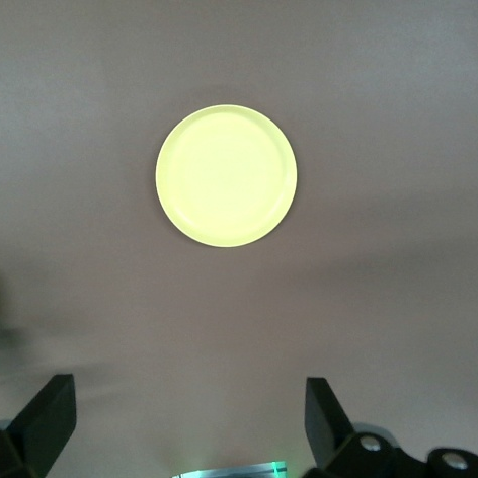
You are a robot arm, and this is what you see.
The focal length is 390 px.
Taken left-right from the claw, the yellow plate at (225,177) is located 0.02 m right.
Projected onto the approach axis, the distance from the fingertips to the yellow plate at (225,177) comes to 0.37 m.
